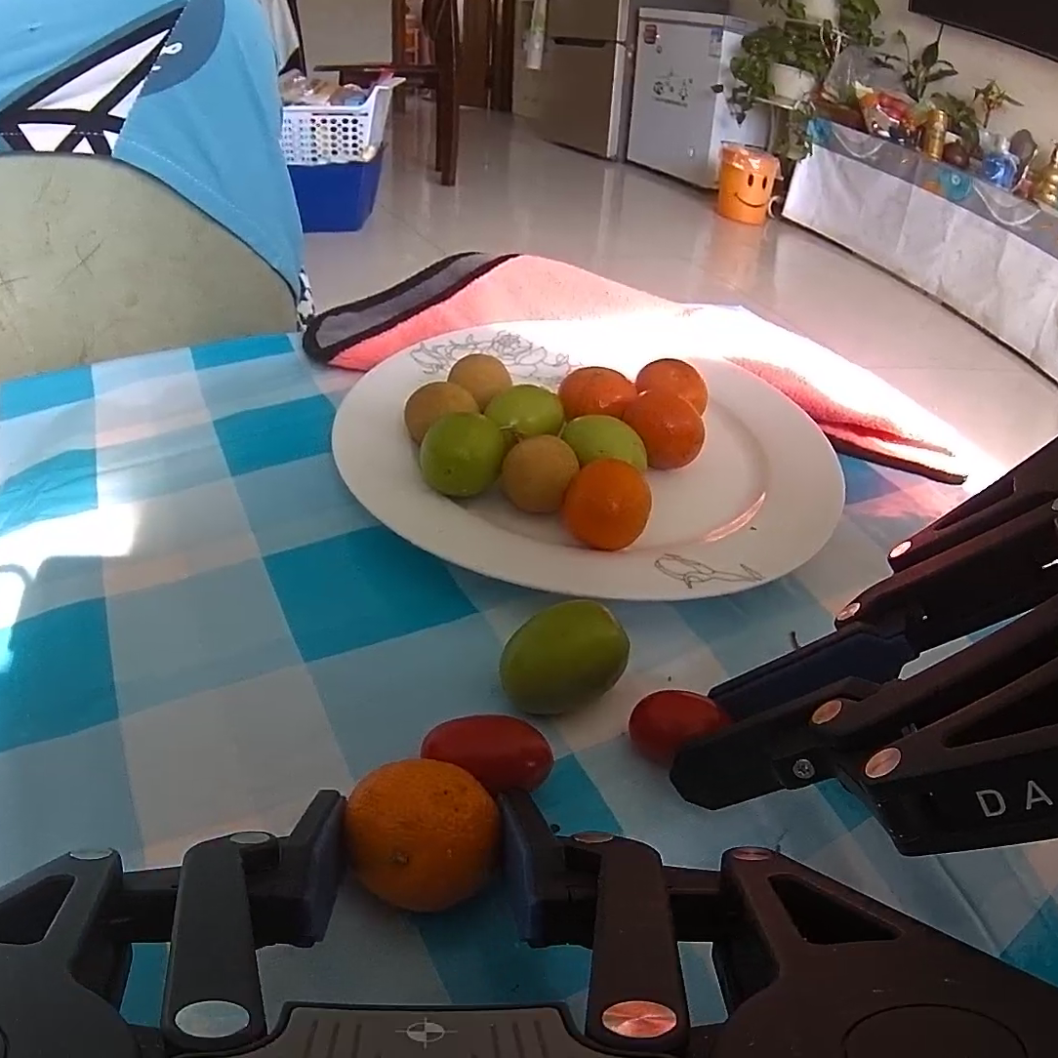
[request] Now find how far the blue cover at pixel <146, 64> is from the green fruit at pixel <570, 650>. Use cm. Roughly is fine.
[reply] 35 centimetres
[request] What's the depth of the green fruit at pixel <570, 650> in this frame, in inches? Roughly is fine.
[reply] 7 inches
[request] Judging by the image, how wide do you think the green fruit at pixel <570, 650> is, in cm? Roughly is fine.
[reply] 4 centimetres
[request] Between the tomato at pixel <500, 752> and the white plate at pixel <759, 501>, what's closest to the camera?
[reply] The tomato
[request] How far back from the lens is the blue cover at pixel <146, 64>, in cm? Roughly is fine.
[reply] 26 centimetres
